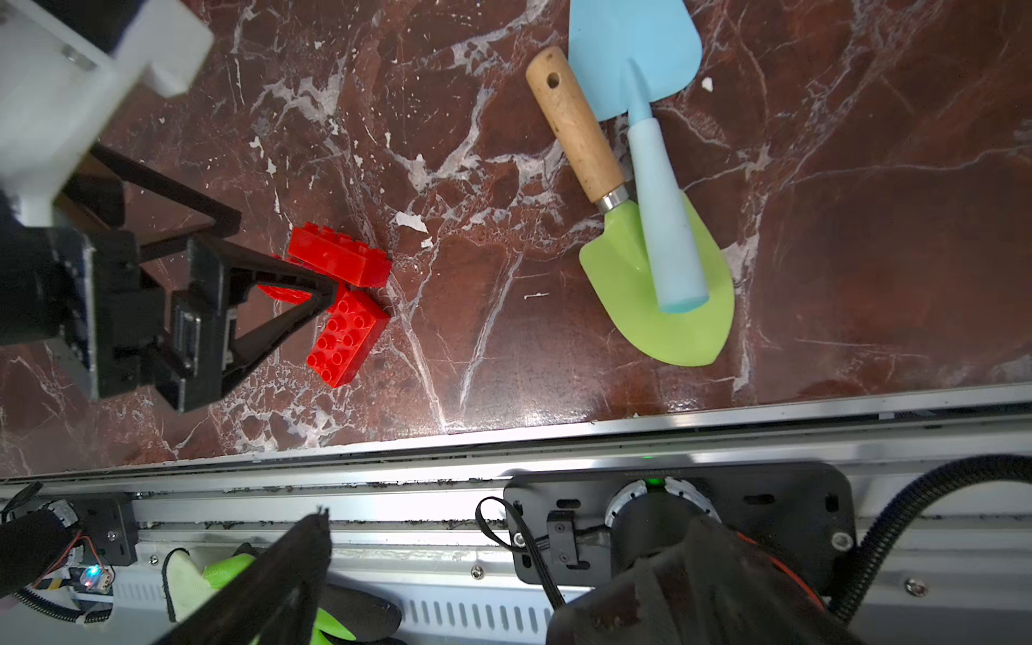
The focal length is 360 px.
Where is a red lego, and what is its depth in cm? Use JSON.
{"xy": [356, 323], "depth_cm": 25.9}
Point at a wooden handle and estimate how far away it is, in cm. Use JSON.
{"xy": [550, 74], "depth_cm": 19.6}
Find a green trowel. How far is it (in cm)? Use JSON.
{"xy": [682, 339], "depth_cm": 21.6}
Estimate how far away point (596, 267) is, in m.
0.218
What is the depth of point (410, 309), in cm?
27.2
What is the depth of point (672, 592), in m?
0.121
